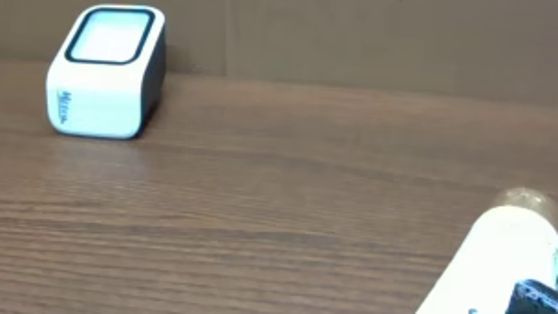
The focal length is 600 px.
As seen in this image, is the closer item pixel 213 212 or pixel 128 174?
pixel 213 212

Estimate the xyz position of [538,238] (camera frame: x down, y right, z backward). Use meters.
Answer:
(0.044, 0.143, -0.353)

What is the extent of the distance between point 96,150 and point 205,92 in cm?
15.1

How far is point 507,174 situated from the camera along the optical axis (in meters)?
0.503

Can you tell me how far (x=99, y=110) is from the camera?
518 millimetres

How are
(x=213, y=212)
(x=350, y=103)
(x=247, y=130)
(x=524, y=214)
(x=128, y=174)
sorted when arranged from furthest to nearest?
(x=350, y=103) → (x=247, y=130) → (x=128, y=174) → (x=213, y=212) → (x=524, y=214)

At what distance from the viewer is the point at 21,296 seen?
356 millimetres

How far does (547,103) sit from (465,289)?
0.359 metres

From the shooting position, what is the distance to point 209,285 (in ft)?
1.227

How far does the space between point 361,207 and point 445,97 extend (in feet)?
0.741

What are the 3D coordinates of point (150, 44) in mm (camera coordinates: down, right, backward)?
(-104, -119, -533)

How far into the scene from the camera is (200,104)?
0.592m

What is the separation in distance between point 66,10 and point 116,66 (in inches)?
7.91

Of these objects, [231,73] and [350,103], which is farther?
[231,73]

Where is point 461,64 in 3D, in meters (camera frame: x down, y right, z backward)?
(-0.095, 0.183, -0.616)

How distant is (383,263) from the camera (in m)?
0.400

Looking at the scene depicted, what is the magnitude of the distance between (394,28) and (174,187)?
11.35 inches

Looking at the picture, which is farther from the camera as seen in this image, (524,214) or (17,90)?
(17,90)

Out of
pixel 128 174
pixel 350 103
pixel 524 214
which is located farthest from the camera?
pixel 350 103

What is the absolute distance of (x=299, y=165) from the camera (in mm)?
501

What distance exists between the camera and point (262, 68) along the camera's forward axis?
65.3 centimetres

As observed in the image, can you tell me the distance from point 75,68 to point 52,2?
0.196m

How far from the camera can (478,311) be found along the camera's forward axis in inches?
12.38
